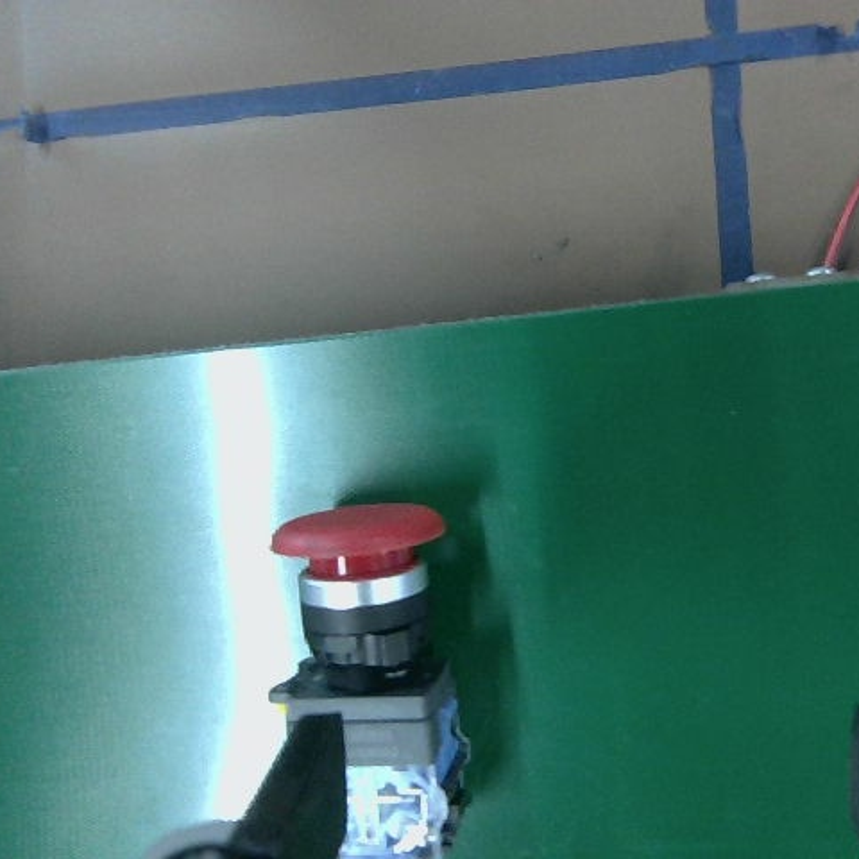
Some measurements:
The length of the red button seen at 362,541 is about 3.7 centimeters.
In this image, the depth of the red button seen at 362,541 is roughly 18.9 centimeters.
